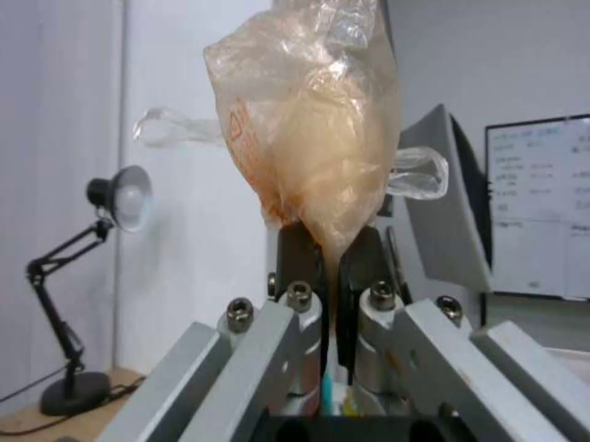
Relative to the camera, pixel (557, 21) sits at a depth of 2.201 metres.
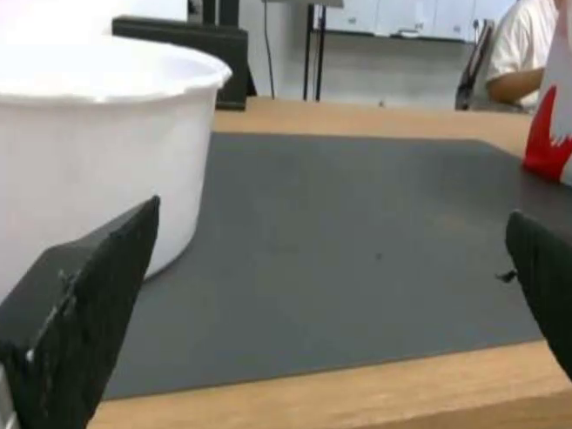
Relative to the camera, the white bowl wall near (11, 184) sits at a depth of 0.218 metres.
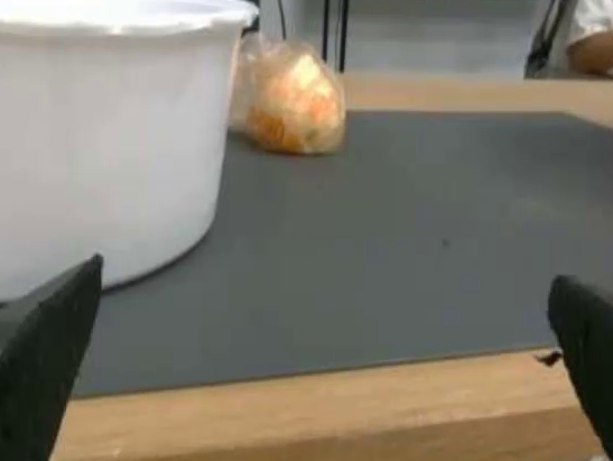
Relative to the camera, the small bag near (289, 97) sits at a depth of 0.454 metres.
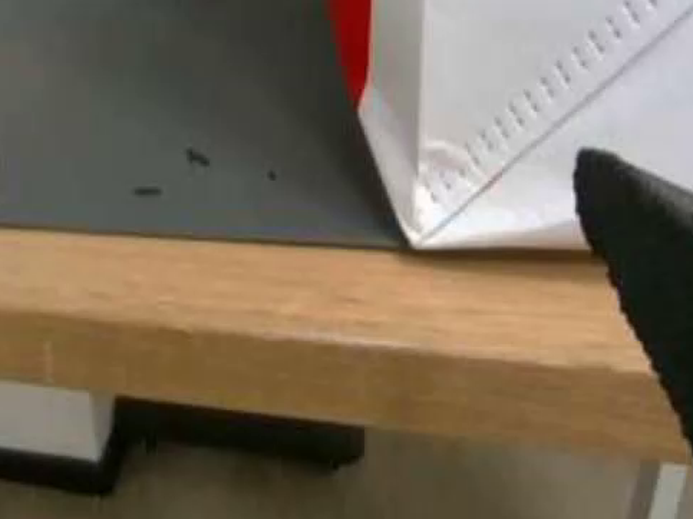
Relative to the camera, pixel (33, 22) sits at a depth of 0.437 metres.
